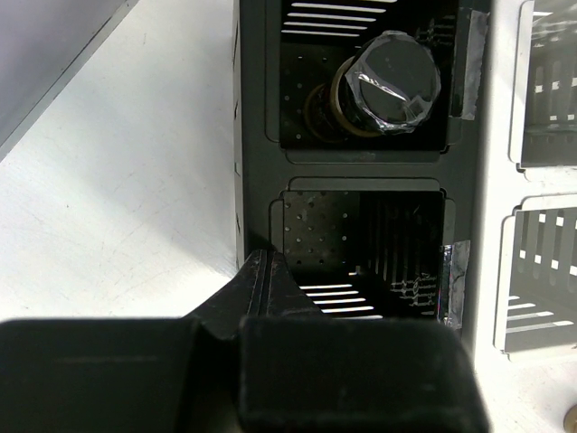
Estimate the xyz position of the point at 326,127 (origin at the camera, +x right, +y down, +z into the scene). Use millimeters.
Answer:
(20, -48, 191)

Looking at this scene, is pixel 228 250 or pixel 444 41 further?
pixel 228 250

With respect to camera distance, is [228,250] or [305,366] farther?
[228,250]

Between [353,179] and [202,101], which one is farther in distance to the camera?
[202,101]

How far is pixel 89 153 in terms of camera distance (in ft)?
0.83

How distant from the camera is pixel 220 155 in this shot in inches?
10.57

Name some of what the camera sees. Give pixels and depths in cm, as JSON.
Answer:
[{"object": "black rack", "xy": [361, 169], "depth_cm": 15.2}, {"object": "silver-topped bottle", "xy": [387, 82], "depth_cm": 14.6}]

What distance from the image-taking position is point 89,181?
0.26m

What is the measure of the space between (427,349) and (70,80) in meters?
0.29

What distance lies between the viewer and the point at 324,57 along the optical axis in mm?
243

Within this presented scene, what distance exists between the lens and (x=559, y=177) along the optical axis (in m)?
0.17

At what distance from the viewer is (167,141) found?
0.26 meters

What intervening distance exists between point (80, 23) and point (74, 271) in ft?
0.58

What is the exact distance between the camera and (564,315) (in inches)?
8.50

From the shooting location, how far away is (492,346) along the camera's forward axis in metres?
0.18

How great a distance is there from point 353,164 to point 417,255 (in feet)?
0.22

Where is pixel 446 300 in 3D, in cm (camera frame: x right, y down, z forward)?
(7.6, 4.1, 17.2)

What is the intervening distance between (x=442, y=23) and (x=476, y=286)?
0.399 feet
